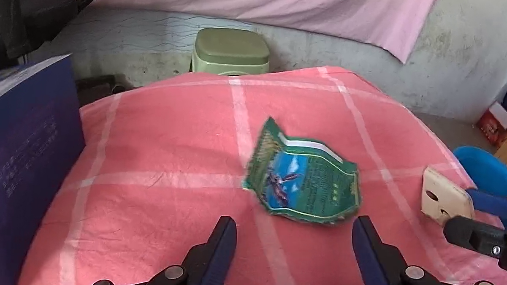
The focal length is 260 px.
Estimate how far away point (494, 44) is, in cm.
113.9
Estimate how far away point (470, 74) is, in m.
1.30
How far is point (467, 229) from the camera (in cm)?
12.1
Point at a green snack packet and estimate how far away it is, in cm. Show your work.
Position in the image: (305, 185)
Opposite edges: (251, 156), (358, 208)
Size in pixels = sqrt((358 - 251)^2 + (208 - 156)^2) = 119 px
True size: about 6.9 cm
Distance from the camera = focal length * true size / size in pixels = 260 * 6.9 / 119 = 15.1 cm
